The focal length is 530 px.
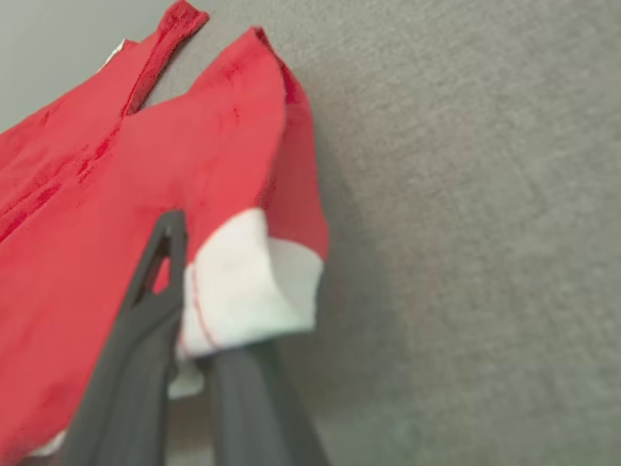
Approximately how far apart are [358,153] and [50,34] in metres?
0.56

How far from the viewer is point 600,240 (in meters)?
0.12

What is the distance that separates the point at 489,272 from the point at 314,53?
114mm

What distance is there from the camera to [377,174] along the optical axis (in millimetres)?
157

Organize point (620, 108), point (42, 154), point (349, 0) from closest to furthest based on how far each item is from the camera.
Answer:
1. point (620, 108)
2. point (349, 0)
3. point (42, 154)

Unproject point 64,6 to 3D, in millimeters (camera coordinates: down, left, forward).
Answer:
(-263, 281, 545)

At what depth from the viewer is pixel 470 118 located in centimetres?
15.0

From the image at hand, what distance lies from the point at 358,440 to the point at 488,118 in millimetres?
88

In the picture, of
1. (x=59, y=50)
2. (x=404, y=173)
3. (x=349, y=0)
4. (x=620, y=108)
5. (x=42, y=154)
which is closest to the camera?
(x=620, y=108)

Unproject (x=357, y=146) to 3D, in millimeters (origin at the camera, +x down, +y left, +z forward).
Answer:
(-27, -14, 166)

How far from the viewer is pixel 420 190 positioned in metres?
0.15

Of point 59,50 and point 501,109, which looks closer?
point 501,109

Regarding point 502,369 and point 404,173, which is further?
point 404,173

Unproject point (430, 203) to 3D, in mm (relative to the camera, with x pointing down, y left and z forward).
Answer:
(-8, -30, 144)

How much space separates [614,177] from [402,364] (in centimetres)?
6.1

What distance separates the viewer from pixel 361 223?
5.96 inches

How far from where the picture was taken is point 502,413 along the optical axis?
0.11 metres

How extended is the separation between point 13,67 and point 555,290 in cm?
67.9

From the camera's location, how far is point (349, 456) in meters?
0.12

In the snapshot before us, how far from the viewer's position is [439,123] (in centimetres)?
15.5

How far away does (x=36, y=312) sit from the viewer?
163 mm

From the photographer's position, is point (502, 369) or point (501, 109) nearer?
point (502, 369)

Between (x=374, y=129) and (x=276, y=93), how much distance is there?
3.8 centimetres
